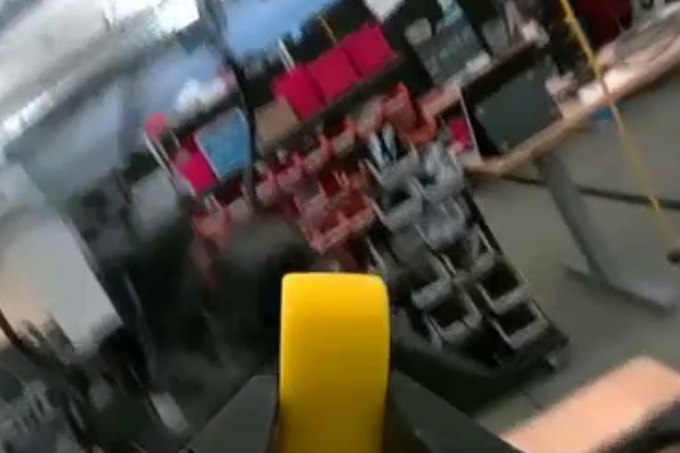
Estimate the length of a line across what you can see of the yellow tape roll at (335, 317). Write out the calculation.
Real span ≈ 1.7 cm
Opposite edges: (279, 382), (386, 386)
Span in the image = sqrt((386 - 279)^2 + (386 - 382)^2) = 107 px
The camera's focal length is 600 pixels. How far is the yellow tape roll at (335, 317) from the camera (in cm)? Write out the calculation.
Depth = focal length * real span / span in the image = 600 * 1.7 / 107 = 9.5 cm
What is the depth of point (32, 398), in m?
4.45
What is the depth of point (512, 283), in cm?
210.4
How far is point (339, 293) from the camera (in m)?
0.10
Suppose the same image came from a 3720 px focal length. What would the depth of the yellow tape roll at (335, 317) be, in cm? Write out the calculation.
Depth = focal length * real span / span in the image = 3720 * 1.7 / 107 = 59.1 cm
